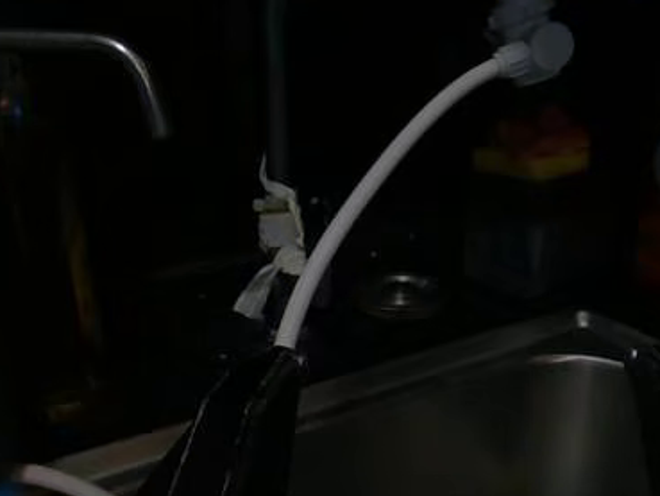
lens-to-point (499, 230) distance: 23 inches
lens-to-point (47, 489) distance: 16 inches
